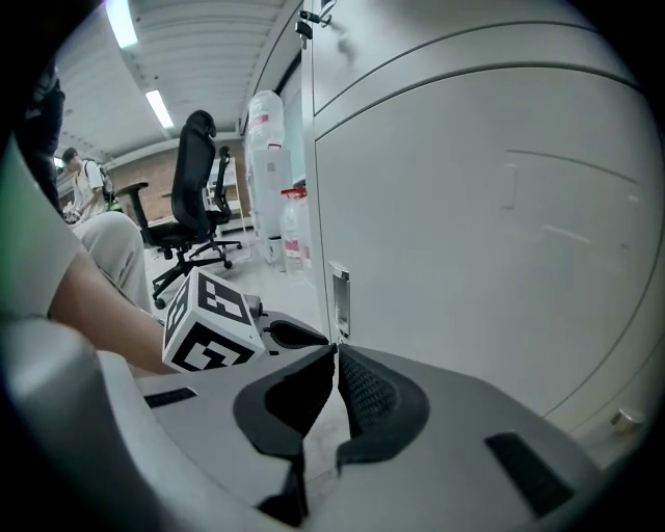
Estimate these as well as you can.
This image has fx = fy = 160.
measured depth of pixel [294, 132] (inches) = 65.2
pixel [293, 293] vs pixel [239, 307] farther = pixel [293, 293]
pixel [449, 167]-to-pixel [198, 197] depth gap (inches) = 28.3
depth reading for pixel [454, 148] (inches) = 2.5
